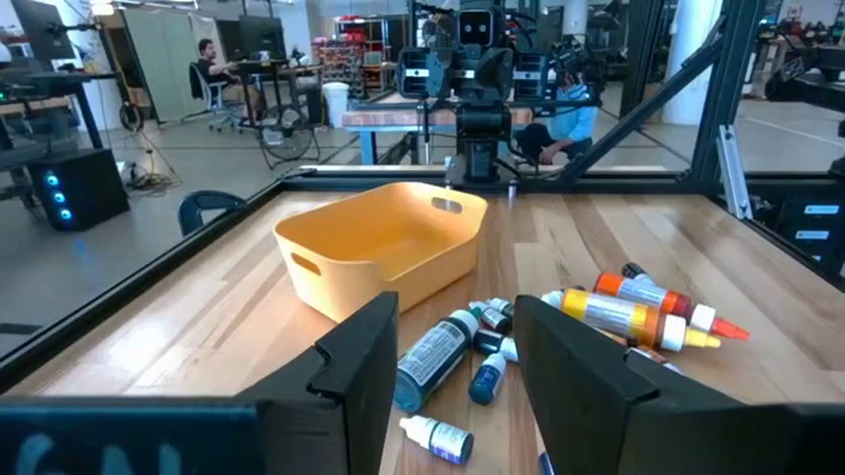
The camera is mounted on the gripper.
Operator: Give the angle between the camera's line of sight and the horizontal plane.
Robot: 24 deg.
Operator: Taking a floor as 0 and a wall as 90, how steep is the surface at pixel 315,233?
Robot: 84 deg.
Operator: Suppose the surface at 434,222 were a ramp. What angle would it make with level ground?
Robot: 85 deg.
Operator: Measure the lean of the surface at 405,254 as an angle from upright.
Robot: 88 deg.
